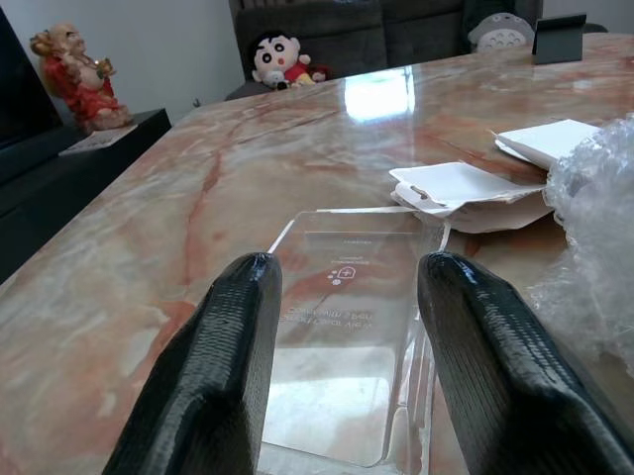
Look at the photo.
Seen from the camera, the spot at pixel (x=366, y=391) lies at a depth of 17cm.
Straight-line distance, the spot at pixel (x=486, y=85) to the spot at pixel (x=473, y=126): 19cm.
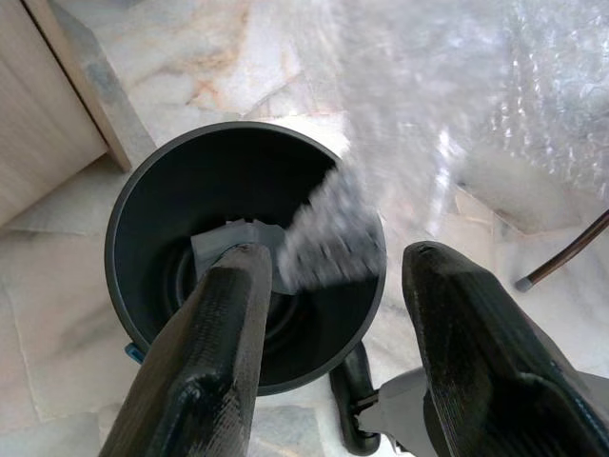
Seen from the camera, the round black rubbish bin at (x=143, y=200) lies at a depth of 40cm.
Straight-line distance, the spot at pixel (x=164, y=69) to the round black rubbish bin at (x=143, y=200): 46cm.
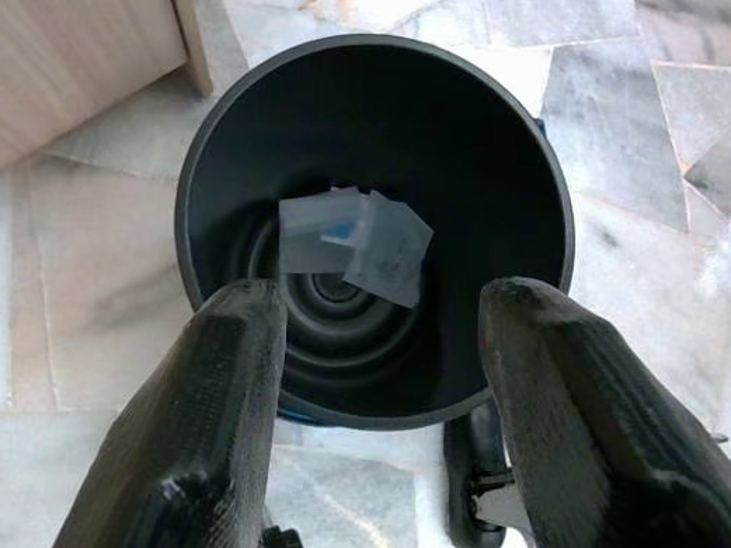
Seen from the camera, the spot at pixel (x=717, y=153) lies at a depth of 79cm.
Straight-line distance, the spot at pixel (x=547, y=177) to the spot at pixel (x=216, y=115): 25cm.
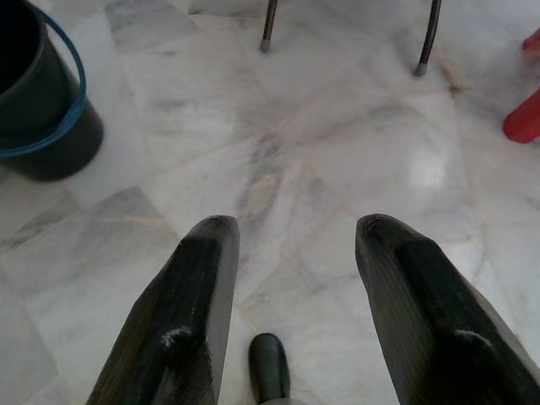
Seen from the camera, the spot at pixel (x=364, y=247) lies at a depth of 9cm.
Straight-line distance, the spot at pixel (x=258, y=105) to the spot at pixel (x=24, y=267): 64cm.
